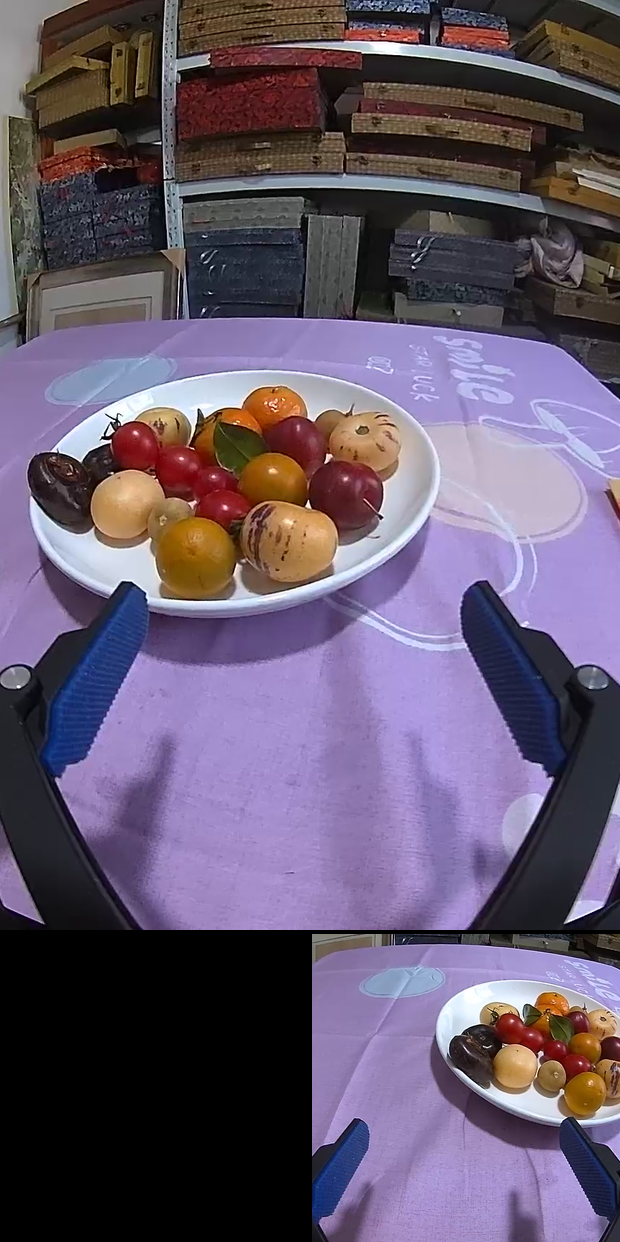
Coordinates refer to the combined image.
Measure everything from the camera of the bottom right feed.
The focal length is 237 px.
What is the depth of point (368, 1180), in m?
0.152
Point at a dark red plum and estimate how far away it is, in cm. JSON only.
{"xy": [614, 1049], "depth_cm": 22.8}
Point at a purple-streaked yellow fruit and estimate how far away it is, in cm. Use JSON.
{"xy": [614, 1078], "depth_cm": 18.6}
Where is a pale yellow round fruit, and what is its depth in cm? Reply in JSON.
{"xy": [515, 1066], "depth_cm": 20.3}
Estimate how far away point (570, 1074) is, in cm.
20.8
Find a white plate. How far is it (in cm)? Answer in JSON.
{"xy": [460, 1022], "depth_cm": 27.6}
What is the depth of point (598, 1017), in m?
0.277
